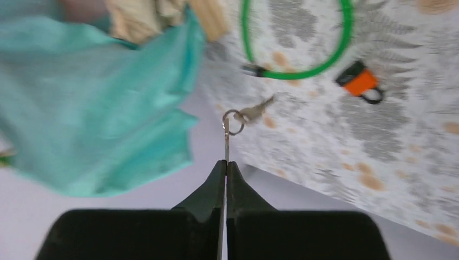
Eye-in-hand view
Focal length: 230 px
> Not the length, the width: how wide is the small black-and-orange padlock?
1.5 inches.
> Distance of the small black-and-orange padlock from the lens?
13.0 inches.
